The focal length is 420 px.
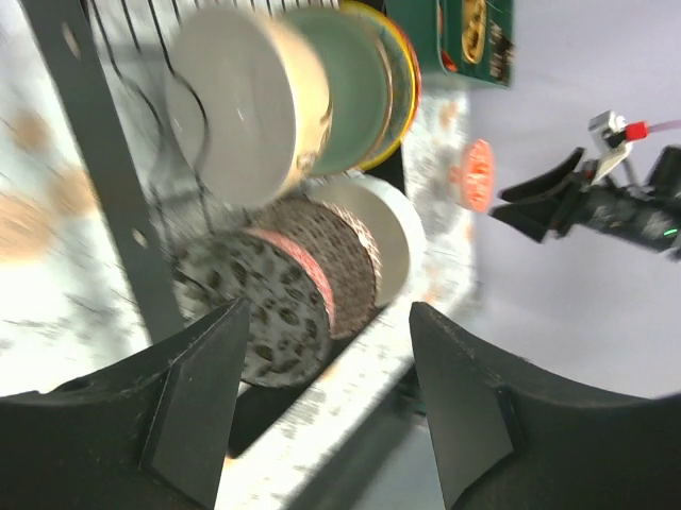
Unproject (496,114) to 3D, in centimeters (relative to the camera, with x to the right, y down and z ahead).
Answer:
(29.9, -26.4, 75.6)

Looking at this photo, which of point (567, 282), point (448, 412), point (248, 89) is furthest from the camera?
point (567, 282)

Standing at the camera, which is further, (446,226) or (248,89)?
(446,226)

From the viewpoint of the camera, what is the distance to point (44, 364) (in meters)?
0.24

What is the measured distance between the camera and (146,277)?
231mm

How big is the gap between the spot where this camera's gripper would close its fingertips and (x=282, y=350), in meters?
0.17

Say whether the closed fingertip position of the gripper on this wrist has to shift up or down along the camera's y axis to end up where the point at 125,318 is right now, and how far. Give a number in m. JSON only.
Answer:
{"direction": "down", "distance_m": 0.021}

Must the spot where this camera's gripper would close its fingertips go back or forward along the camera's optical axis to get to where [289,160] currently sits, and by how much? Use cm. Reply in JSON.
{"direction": "forward", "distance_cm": 7.5}

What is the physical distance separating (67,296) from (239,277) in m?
0.11

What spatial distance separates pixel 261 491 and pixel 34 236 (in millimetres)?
306

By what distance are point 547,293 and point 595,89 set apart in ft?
1.25

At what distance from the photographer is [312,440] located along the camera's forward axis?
0.46 meters

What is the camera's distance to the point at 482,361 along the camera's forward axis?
88mm

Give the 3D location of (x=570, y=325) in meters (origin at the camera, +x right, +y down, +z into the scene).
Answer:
(0.474, 0.133, 0.822)

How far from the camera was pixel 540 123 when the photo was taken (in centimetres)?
72.3

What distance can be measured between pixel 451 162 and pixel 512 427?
62.9cm

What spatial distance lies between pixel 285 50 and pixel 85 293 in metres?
0.18

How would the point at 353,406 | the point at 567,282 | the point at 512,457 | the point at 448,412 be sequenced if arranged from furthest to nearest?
the point at 567,282
the point at 353,406
the point at 448,412
the point at 512,457

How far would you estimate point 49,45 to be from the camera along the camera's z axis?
19.6 cm

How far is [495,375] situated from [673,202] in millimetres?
548

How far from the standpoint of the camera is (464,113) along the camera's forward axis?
738 mm

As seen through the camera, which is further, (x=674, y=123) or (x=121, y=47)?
(x=674, y=123)

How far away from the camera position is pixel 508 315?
892mm

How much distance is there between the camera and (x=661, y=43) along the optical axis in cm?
60.2

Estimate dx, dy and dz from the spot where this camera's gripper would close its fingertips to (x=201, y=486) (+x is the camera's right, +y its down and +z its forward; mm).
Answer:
(-30, 37, -50)

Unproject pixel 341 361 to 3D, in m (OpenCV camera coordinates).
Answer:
(0.010, 0.121, 0.491)

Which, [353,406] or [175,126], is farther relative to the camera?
[353,406]
